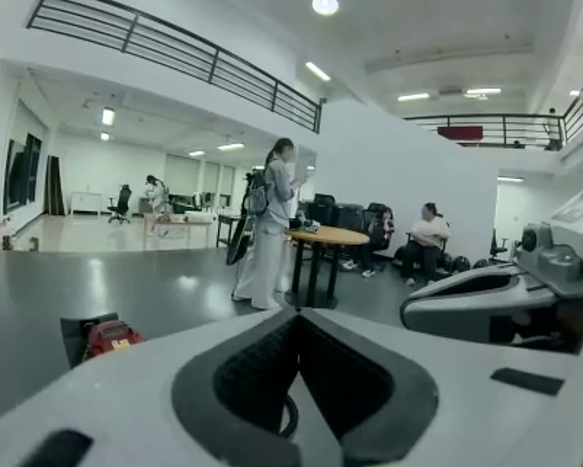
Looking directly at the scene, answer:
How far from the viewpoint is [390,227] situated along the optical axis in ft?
12.504

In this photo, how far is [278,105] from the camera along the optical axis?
14.703 feet

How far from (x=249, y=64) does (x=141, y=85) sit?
2250 millimetres

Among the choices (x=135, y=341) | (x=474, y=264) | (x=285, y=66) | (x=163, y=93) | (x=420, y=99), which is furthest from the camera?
(x=420, y=99)

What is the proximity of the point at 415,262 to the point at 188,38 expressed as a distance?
5485 millimetres

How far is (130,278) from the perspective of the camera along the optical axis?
7.150 feet

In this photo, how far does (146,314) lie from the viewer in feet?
5.280

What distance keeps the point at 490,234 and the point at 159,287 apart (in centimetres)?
503.5

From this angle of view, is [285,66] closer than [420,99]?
Yes

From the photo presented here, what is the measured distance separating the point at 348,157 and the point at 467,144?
3.363 meters

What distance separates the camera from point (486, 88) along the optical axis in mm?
5077

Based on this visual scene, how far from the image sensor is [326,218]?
3.245 m

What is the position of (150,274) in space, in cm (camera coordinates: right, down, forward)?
(-168.8, 53.0, 241.3)

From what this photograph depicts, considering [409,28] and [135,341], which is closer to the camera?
[135,341]

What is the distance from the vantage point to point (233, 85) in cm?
353.2

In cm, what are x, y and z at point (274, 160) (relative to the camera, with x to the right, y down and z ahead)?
(-15.8, -64.5, 187.5)

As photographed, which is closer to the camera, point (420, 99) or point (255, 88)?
point (255, 88)

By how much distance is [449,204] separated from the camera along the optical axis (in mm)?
3530

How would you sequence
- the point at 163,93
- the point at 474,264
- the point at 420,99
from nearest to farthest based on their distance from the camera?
1. the point at 163,93
2. the point at 474,264
3. the point at 420,99

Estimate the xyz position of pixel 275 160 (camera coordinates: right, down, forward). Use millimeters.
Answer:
(-144, -643, 1867)

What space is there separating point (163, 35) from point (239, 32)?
1.721 meters

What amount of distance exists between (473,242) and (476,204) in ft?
2.256

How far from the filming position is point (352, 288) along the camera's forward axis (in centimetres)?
283.7
